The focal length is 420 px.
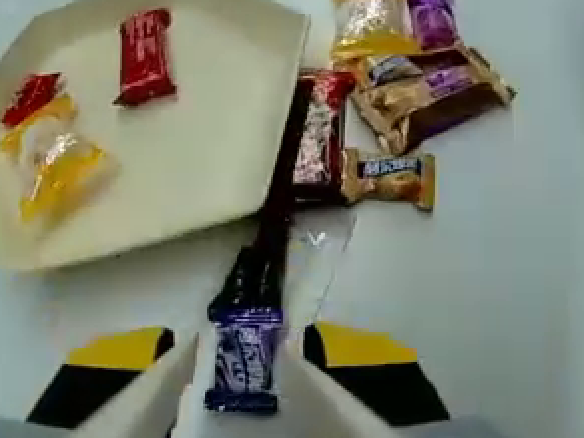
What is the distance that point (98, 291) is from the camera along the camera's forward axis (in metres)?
0.172

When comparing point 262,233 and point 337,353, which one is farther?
point 262,233

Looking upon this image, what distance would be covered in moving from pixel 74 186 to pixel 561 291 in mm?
234

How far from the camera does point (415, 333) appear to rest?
0.522 ft

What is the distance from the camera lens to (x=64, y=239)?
177 mm

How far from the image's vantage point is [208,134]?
0.658 feet

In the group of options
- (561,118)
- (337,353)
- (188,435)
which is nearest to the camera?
(337,353)

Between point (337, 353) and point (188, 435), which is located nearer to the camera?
point (337, 353)

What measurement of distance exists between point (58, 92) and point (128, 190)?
0.096 m

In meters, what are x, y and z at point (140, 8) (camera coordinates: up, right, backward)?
(0.138, -0.099, -0.242)

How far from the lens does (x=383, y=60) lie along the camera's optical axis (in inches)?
8.23

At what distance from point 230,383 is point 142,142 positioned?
0.126 metres

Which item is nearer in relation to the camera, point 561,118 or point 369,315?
point 369,315

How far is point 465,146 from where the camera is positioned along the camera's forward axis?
196 millimetres

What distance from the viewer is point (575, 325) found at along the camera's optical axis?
0.152 metres

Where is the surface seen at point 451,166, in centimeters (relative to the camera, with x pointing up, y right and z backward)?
(2.3, 7.7, -19.1)

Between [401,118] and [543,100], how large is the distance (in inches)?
3.82

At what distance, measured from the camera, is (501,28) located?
0.764 ft

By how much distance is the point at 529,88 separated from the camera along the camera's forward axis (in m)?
0.210

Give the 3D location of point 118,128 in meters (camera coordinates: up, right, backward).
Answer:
(0.047, -0.092, -0.206)

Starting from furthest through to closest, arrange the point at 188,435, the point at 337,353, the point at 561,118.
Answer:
1. the point at 561,118
2. the point at 188,435
3. the point at 337,353

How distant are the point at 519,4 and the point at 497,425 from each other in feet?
0.873

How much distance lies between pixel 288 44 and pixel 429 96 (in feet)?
0.260
